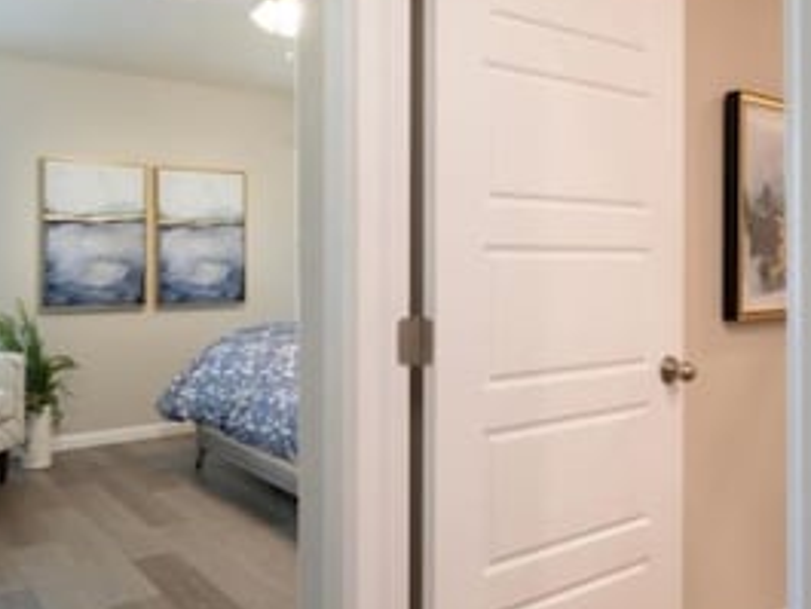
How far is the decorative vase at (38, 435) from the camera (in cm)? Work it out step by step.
Opposite edges: (44, 407), (37, 470)
Actual span ≈ 36.3 cm
Span in pixels = √((44 - 37)² + (470 - 407)²) = 63 px
Focal length ≈ 790 px
Distance = focal length · actual span / span in pixels = 790 · 36.3 / 63 = 455.2 cm
